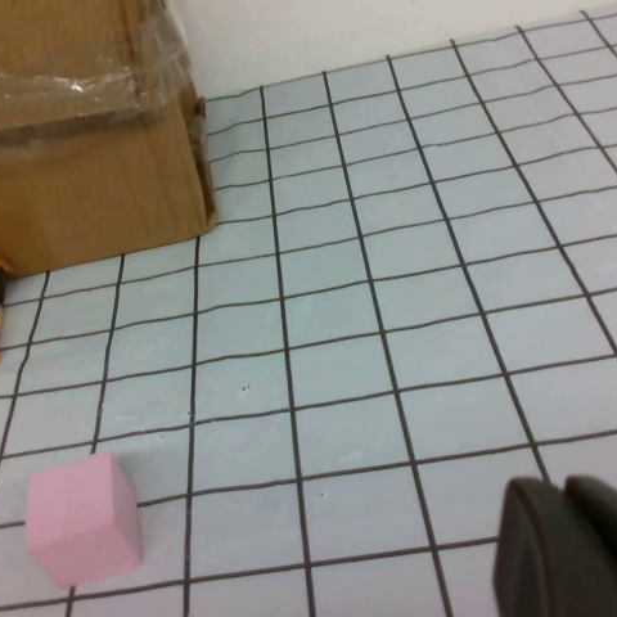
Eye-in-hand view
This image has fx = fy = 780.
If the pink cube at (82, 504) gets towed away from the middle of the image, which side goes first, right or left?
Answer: left
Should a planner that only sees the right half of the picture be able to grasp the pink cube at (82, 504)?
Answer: no
